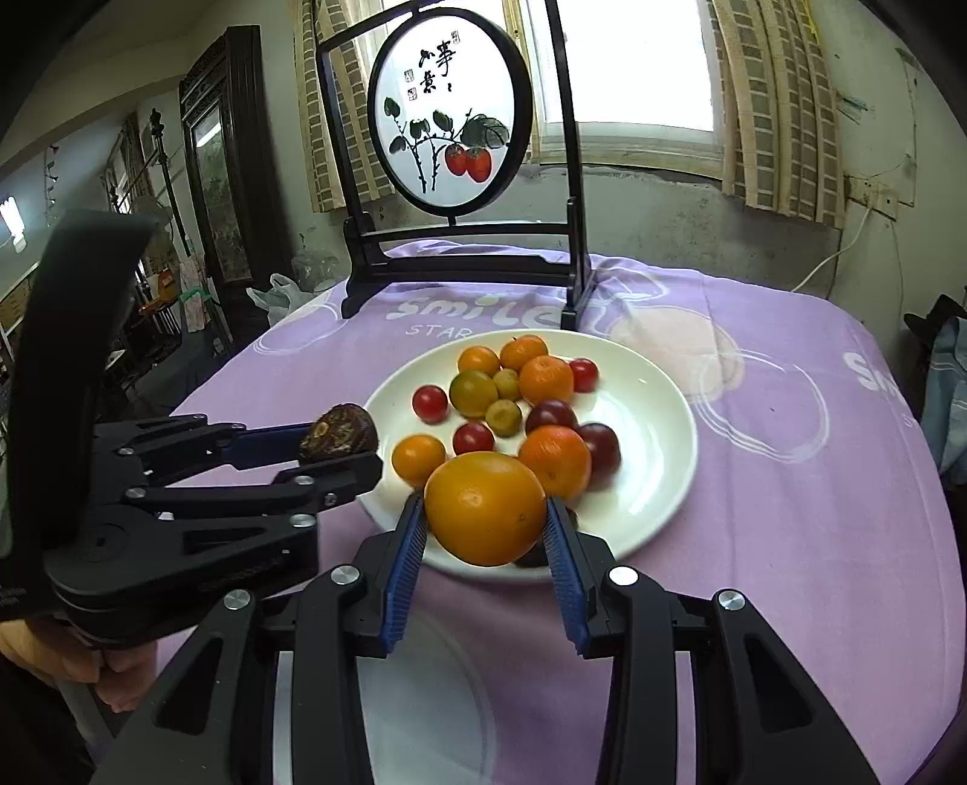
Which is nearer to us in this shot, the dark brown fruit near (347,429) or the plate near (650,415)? The dark brown fruit.
